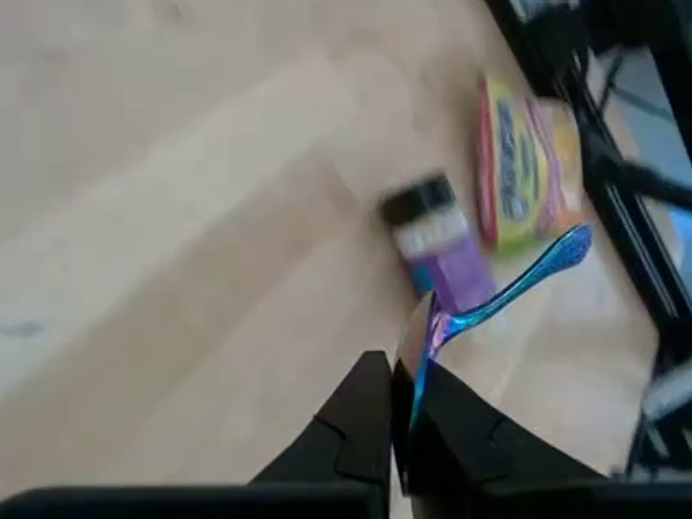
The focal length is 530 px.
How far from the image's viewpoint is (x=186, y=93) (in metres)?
0.279

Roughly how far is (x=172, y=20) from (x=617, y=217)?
480 mm

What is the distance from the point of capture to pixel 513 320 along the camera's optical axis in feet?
1.403

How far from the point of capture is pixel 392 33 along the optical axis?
1.318ft

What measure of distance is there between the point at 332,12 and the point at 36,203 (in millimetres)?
236

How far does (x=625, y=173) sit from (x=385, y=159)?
0.302 meters

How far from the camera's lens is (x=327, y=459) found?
6.2 cm

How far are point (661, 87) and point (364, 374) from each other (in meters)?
0.831

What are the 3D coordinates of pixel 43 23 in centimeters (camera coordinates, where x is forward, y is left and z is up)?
(23.9, 13.7, 10.7)

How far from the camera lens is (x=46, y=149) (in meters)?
0.229

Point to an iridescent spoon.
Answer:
(508, 294)

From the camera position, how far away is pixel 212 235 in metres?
0.272

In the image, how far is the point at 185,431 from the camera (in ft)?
0.794

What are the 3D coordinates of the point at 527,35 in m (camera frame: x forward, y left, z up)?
(0.505, -0.171, 0.211)

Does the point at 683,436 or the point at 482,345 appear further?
the point at 683,436

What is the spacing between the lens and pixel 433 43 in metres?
0.432

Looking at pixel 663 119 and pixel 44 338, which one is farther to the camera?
pixel 663 119
